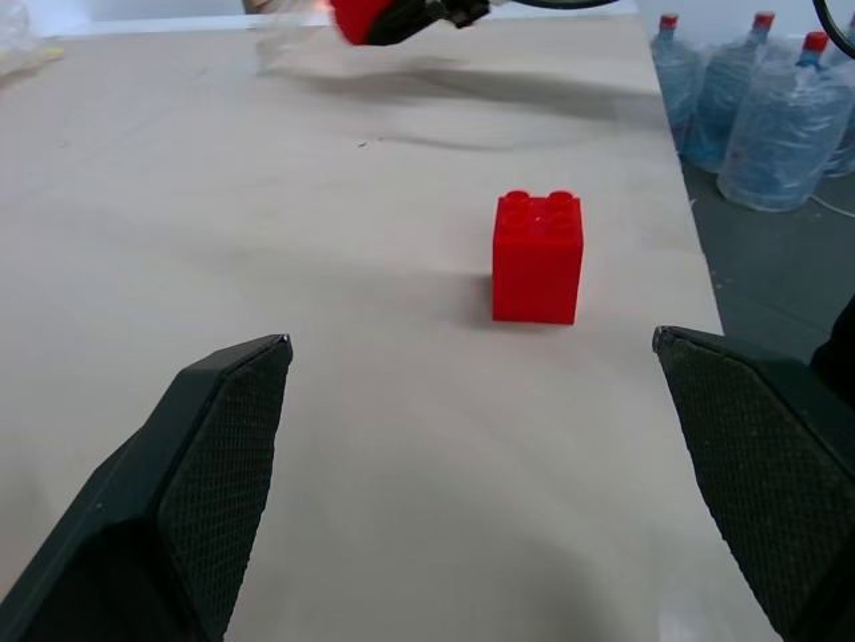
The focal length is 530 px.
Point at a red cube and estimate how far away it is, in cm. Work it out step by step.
Position in the image: (539, 244)
Opposite edges: (538, 198), (538, 321)
Size in the image = 321 - 198 = 123 px
Actual size ≈ 4.8 cm
Distance = focal length * actual size / size in the image = 530 * 4.8 / 123 = 20.7 cm
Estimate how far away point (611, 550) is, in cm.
13.6
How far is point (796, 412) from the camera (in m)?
0.065
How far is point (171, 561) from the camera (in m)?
0.058
